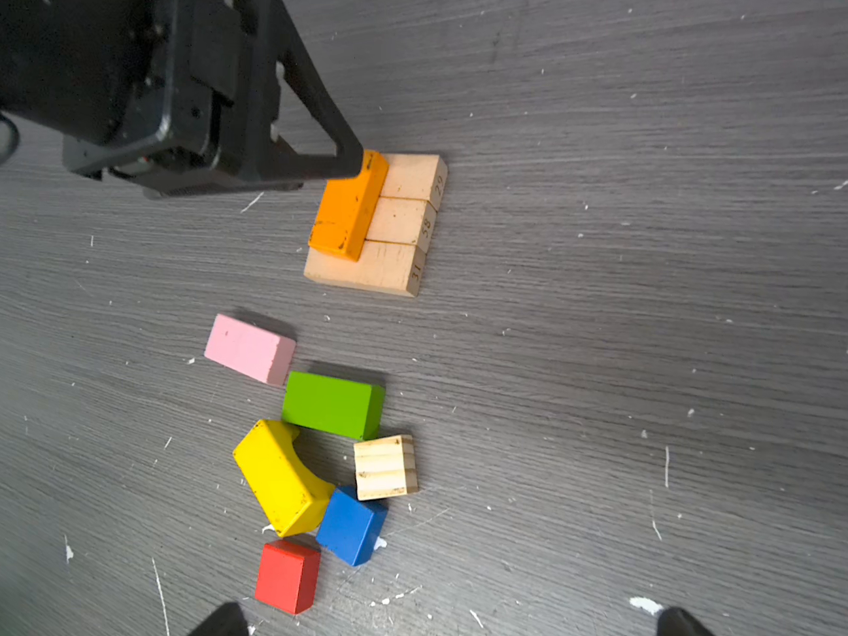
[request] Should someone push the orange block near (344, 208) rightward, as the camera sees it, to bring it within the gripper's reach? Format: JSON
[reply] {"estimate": "yes"}
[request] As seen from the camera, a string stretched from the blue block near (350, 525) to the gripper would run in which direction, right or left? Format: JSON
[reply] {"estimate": "right"}
